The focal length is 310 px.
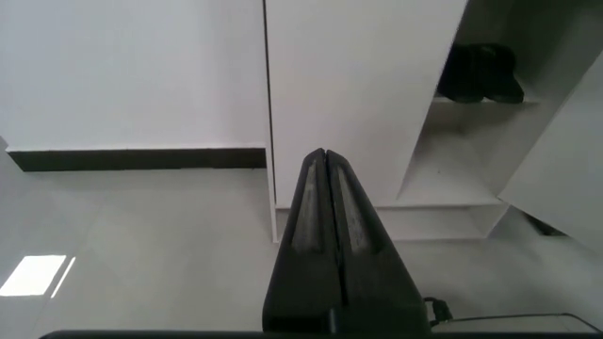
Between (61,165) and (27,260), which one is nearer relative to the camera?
(27,260)

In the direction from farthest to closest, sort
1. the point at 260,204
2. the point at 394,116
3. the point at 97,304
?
the point at 260,204
the point at 97,304
the point at 394,116

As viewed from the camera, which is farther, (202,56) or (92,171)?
(92,171)

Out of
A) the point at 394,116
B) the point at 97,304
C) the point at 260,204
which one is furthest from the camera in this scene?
the point at 260,204

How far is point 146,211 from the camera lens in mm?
743

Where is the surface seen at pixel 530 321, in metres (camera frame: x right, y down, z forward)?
(0.449, 0.285, 0.584)

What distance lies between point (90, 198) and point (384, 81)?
2.468ft

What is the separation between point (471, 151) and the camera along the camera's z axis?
73.2cm

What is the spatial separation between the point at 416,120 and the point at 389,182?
0.444 ft

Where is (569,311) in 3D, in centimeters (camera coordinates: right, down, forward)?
(53.6, 27.1, 59.9)

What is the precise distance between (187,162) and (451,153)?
678 millimetres

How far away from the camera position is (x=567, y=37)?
47.7 cm

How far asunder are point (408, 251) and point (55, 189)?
889 mm

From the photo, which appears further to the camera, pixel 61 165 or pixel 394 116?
pixel 61 165

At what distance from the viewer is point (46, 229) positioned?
697 mm

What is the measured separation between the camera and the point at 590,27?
17.29 inches

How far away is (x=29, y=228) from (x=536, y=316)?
3.601ft

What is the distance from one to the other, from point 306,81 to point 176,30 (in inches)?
14.19

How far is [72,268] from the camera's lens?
63.1 cm

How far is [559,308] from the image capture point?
600mm

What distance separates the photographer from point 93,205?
0.750 meters

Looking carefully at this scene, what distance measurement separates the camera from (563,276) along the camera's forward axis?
64.9 cm

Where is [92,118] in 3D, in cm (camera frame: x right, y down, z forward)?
(-49.5, -13.5, 73.2)
